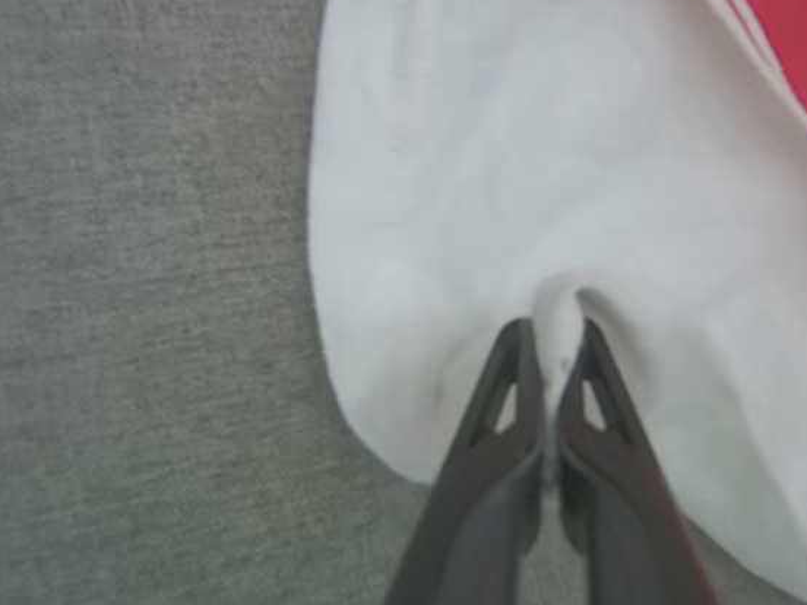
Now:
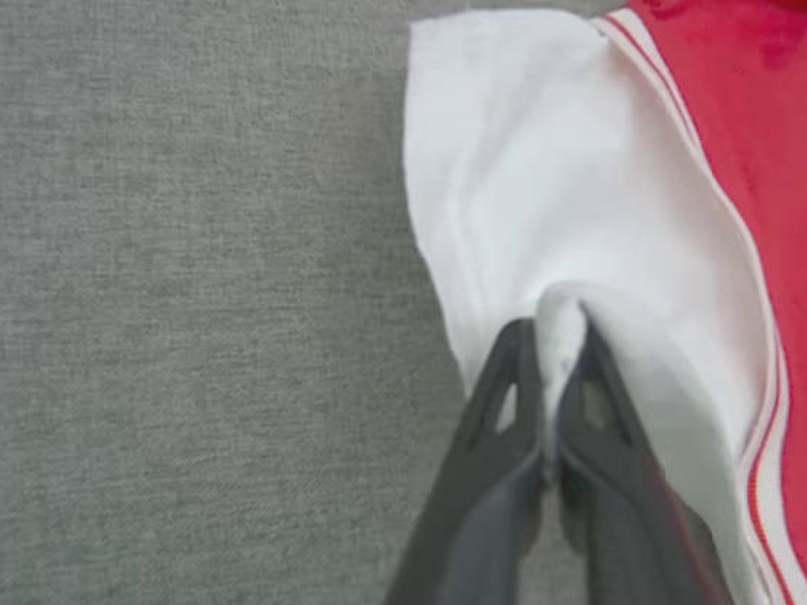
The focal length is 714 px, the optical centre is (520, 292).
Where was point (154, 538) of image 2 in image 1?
[109, 576]
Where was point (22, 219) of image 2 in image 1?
out of view
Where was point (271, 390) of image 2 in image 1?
[233, 379]
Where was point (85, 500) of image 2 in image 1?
[13, 541]
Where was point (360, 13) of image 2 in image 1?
out of view
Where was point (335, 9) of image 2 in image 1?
out of view
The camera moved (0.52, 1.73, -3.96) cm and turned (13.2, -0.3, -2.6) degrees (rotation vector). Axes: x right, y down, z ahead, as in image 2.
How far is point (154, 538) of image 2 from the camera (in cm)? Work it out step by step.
Match in image 1: (109, 576)
Lens distortion: small
With the camera's turn undone = (109, 576) rotated by (-13.2, 0.3, 2.6) degrees = (43, 766)
Shift in y = 766 − 538 = 228 px
Pixels from centre = 766 − 292 = 474 px
Depth = (focal length × move down − pixels from centre × move ahead) ÷ shift = (714 × 1.73 − 474 × (-3.96)) ÷ 228 = (1235.22 − (-1877.04)) ÷ 228 = 3112.26 ÷ 228 = 13.7 cm
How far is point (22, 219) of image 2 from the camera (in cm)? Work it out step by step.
Match in image 1: out of view, so can't triangulate
Estimated depth ≈ 14.3 cm
